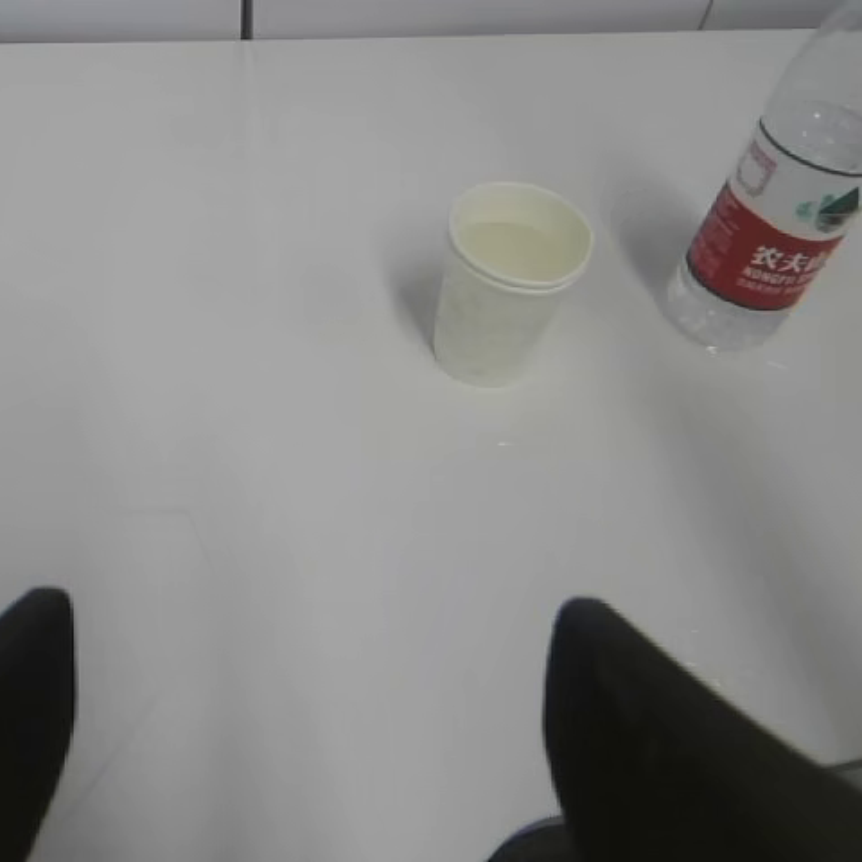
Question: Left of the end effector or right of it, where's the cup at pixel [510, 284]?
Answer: Right.

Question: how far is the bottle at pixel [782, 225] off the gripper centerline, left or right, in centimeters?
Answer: 22.3 centimeters to the right.

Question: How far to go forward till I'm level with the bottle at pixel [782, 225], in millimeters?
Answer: 330 millimeters.

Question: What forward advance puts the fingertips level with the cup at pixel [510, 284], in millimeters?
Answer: 300 millimeters.

